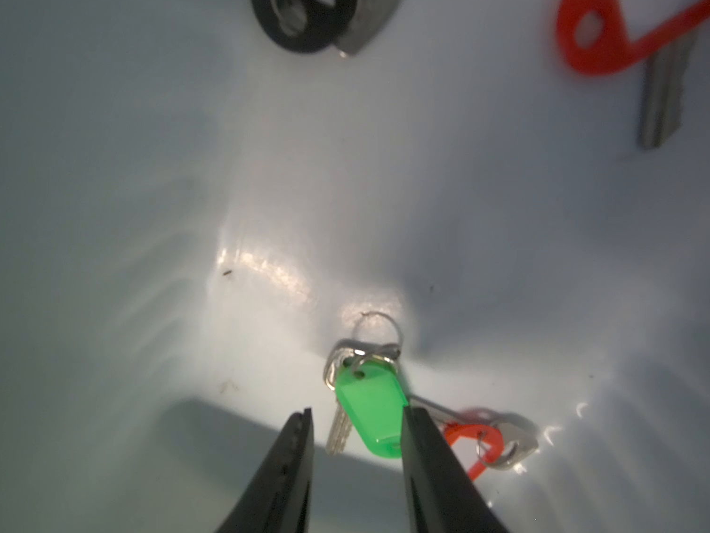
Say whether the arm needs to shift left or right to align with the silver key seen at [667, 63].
Right

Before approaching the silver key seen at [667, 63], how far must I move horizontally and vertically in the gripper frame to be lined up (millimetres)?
Right 70 mm, up 93 mm

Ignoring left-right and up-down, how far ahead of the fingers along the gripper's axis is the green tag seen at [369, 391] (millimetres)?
13 mm

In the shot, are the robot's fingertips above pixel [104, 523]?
Yes

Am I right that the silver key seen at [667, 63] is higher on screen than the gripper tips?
Yes

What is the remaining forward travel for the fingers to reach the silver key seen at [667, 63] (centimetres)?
1.9 cm

